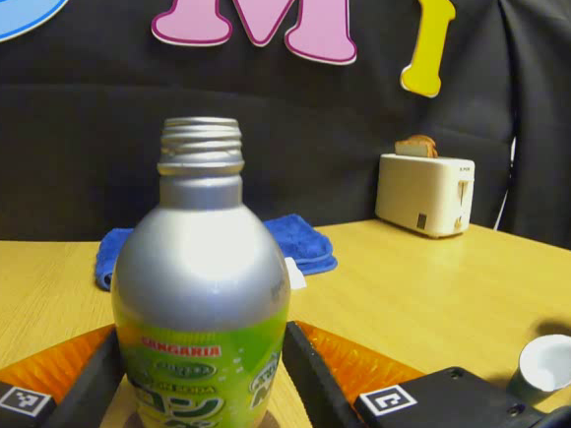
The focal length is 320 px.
Is the surface at (418, 226) more in the foreground than the surface at (428, 311)? Yes or no? -> no
Estimate the distance from the camera to the surface at (382, 264). Answer in a sentence. -> The depth is 44.4 cm.
Order the surface at (128, 304) and the surface at (285, 204) by distance to the camera: which is closest? Answer in a sentence. -> It's the surface at (128, 304).
How far back from the lens is the surface at (103, 280)? Answer in a sentence. -> It's 29.6 cm away.
